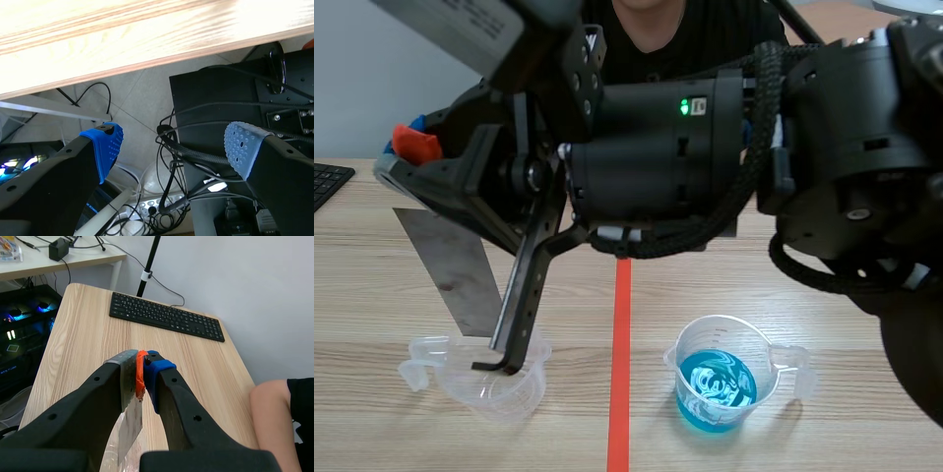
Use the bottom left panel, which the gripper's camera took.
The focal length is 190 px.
viewer distance to point [39, 392] (inches):
14.3
d(point [39, 392], point [141, 252]) (inches):
28.8
point [35, 343] z-depth (inches):
39.6
